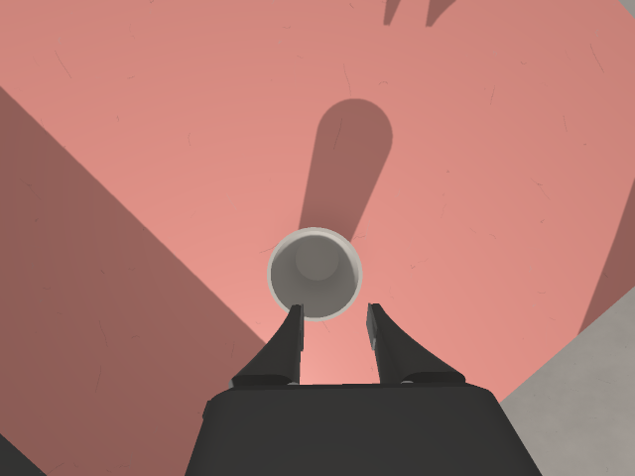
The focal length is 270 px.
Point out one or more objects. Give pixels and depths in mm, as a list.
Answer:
- cup (315, 273): 288 mm

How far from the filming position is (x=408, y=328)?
0.29 meters

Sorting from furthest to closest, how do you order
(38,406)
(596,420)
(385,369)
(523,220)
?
1. (596,420)
2. (38,406)
3. (523,220)
4. (385,369)

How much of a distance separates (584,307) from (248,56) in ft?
1.45

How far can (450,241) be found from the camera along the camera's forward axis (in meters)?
0.28

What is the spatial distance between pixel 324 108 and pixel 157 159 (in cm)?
18.5

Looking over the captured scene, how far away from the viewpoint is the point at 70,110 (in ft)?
0.93

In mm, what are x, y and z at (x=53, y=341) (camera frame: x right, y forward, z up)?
(-301, 306, -118)

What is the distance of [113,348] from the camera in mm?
304

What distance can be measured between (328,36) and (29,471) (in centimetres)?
68.7

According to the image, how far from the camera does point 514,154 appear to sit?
0.907 ft

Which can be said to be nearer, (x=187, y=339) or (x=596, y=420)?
(x=187, y=339)

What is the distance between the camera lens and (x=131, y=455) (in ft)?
1.03

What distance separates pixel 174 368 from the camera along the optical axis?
305 millimetres

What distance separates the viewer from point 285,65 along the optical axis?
275 mm

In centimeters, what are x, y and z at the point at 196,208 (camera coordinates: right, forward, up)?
(-13.0, 28.9, 3.2)

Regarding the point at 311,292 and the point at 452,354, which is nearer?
the point at 311,292

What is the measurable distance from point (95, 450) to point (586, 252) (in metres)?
0.59
